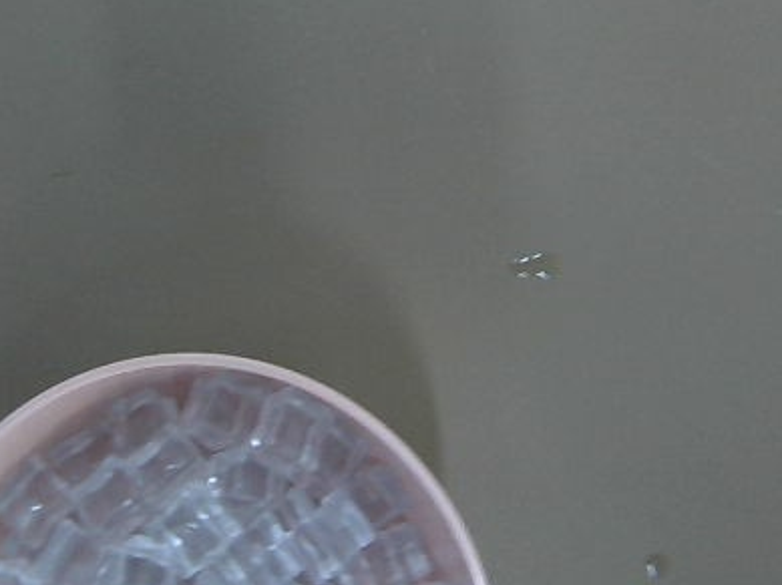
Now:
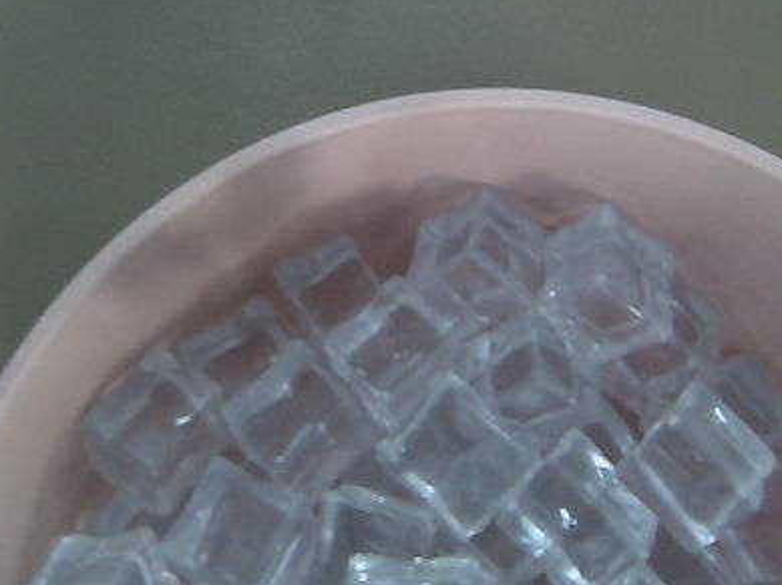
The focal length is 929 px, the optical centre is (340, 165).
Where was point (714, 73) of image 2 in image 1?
[431, 249]
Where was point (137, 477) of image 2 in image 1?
[21, 528]
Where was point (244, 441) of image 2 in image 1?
[81, 509]
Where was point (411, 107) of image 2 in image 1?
[155, 358]
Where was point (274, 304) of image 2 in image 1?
[105, 428]
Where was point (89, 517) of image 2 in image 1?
out of view
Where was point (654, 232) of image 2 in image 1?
[317, 405]
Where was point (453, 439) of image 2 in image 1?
[195, 516]
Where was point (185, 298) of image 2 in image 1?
[49, 429]
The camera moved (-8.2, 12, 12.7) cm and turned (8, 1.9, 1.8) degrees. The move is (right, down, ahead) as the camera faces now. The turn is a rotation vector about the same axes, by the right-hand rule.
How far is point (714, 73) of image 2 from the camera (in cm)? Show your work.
Match in image 1: (431, 249)
Lens distortion: small
With the camera's turn undone = (431, 249) rotated by (-8, -1.9, -1.8) degrees = (406, 379)
Disparity in x = 406 - 714 = -308 px
Pixels from centre = 406 - 340 = 66 px
Depth = (focal length * move right - pixels from centre * move ahead) / disparity = (929 * (-8.2) - 66 * 12.7) / (-308) = (-7617.8 - 838.2) / (-308) = -8456 / (-308) = 27.5 cm
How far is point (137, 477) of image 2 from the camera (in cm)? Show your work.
Match in image 1: (21, 528)
Lens distortion: small
With the camera's turn undone = (21, 528) rotated by (-8, -1.9, -1.8) degrees = (-23, 705)
Disparity in y = 705 - 477 = 228 px
Pixels from centre = 705 - 165 = 540 px
Depth = (focal length * move down - pixels from centre * move ahead) / disparity = (929 * 12 - 540 * 12.7) / 228 = (11148 - 6858) / 228 = 4290 / 228 = 18.8 cm
